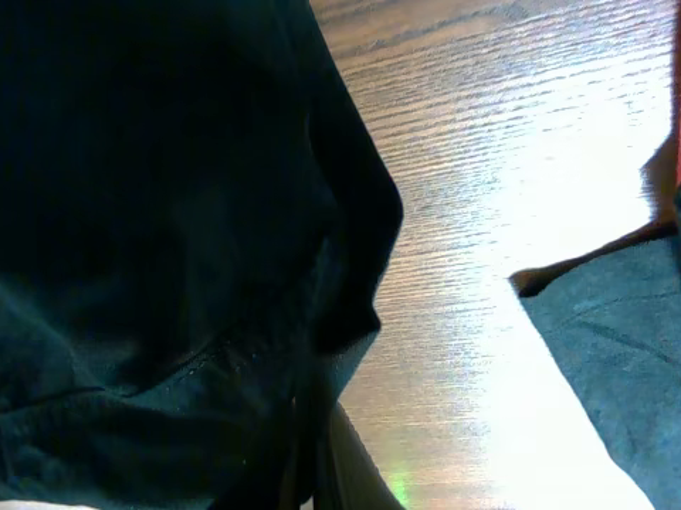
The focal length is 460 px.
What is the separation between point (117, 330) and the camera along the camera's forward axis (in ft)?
0.614

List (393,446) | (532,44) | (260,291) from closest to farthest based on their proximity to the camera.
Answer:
1. (532,44)
2. (260,291)
3. (393,446)

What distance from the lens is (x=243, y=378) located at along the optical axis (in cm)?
19.0

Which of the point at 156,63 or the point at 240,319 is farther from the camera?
the point at 240,319

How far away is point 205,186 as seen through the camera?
0.162m

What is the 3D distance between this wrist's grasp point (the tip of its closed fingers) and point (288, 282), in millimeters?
85

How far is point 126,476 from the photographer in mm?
231

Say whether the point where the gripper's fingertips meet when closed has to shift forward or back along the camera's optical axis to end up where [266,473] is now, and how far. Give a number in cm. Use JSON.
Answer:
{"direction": "back", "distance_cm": 3.3}

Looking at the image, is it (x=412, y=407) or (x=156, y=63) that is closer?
(x=156, y=63)

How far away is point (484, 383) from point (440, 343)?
0.111 feet

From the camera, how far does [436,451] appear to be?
0.251 metres

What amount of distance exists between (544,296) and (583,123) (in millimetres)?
67

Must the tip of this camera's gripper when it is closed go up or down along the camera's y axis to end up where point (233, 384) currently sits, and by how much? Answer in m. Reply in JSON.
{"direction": "down", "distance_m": 0.021}

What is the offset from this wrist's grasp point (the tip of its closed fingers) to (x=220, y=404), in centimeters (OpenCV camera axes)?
(-4.5, 3.1, 10.5)

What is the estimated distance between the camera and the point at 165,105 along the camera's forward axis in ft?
0.489

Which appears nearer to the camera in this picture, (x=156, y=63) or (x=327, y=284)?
(x=156, y=63)

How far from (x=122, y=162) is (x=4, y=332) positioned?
11.7cm

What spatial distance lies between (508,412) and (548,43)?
0.552 feet

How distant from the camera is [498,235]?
170 mm

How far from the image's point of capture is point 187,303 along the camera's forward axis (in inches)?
7.20

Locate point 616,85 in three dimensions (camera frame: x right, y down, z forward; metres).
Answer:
(0.079, -0.049, 0.138)

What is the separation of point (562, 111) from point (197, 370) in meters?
0.166

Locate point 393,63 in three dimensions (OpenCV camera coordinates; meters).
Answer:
(0.015, -0.056, 0.136)

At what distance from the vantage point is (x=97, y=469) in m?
0.232

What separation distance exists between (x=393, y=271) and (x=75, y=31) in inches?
5.32

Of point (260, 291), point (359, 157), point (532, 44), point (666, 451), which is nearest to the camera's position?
point (532, 44)

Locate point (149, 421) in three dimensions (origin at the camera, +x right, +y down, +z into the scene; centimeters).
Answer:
(-9.3, 8.1, 21.7)
